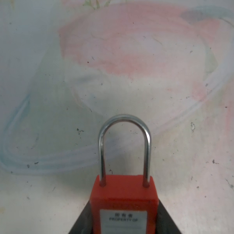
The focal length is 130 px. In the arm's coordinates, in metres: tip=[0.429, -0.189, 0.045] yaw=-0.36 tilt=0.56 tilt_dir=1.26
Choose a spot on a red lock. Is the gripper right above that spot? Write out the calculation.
Red lock: at (123, 202)
Going straight down, the gripper lands at: (121, 204)
Offset right in the image ≈ 0.002 m
Offset up in the image ≈ 0.009 m
Image right, in the arm's axes = (cos(yaw), sin(yaw)) = (cos(-0.36), sin(-0.36)) = (0.936, -0.352)
Image up, in the arm's axes = (-sin(yaw), cos(yaw)) = (0.352, 0.936)
Move = offset right × image right + offset up × image up = 0.002 × (0.936, -0.352) + 0.009 × (0.352, 0.936) = (0.005, 0.008) m
Target = tip + move = (0.429, -0.189) + (0.005, 0.008) = (0.434, -0.181) m
Length of the move = √(0.005² + 0.008²) = 0.009 m
Lined up (within 0.02 m)? 0.009 < 0.02, so yes
